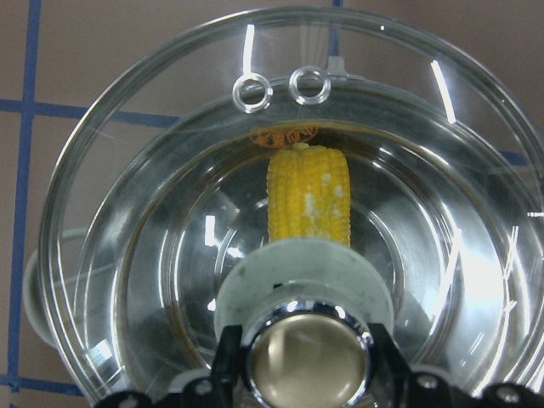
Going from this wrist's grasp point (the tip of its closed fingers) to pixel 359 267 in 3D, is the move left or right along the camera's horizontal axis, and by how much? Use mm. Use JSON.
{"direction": "right", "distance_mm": 20}

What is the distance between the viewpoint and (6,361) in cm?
33.8

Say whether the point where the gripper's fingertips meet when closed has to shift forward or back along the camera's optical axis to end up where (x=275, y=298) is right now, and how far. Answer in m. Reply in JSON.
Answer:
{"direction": "back", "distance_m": 0.024}

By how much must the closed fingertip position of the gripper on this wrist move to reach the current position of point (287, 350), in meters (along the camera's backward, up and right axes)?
(0.034, 0.011, -0.008)

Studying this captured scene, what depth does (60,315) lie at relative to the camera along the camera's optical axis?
18.7 centimetres

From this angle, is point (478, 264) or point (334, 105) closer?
point (334, 105)

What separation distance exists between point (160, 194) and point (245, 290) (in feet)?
0.292

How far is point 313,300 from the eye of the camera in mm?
130

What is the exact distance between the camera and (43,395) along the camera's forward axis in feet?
1.111

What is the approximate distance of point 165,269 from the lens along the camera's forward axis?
9.80 inches

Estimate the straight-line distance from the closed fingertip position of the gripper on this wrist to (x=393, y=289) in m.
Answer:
0.125

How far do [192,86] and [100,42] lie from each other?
0.082 m

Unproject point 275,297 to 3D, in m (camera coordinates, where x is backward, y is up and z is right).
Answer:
(-0.137, -0.032, 0.001)

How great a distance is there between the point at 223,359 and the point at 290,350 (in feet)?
0.073

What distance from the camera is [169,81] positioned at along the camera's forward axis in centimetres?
31.7

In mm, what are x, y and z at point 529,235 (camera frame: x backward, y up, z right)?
(-190, -15, 124)

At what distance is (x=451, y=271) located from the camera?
23.4cm

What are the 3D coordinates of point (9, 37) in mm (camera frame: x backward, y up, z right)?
(-319, 137, -214)

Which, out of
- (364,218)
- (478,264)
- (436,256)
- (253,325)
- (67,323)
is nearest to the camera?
(253,325)

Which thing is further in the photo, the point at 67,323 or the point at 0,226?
the point at 0,226

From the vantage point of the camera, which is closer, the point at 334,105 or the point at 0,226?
the point at 334,105

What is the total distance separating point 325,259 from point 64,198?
0.406ft

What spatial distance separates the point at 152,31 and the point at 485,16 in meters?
0.261

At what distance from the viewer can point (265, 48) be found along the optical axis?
31.1 centimetres

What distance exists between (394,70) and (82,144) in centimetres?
23.7

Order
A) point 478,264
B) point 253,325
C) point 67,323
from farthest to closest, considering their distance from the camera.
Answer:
point 478,264 > point 67,323 > point 253,325

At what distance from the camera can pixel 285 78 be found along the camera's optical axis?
193mm
